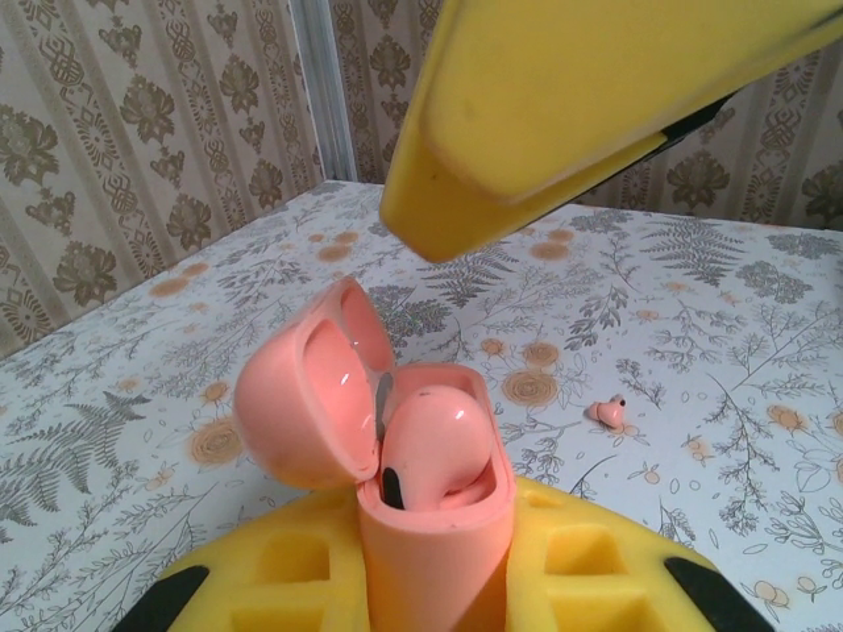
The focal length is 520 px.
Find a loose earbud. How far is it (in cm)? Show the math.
Pixel: (609, 414)
Endpoints: (585, 413), (625, 413)
Size in pixels = 625 − 585 = 40 px
True size ≈ 2.7 cm
Depth = focal length × true size ÷ size in pixels = 520 × 2.7 ÷ 40 = 35.1 cm
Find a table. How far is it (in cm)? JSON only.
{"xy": [158, 382], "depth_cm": 41.5}
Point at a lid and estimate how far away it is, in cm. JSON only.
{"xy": [310, 395], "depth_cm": 5.7}
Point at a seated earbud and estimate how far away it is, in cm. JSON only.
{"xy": [428, 448], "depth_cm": 6.6}
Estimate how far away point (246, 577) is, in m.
0.06
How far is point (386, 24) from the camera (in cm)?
70.6
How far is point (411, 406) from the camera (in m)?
0.07
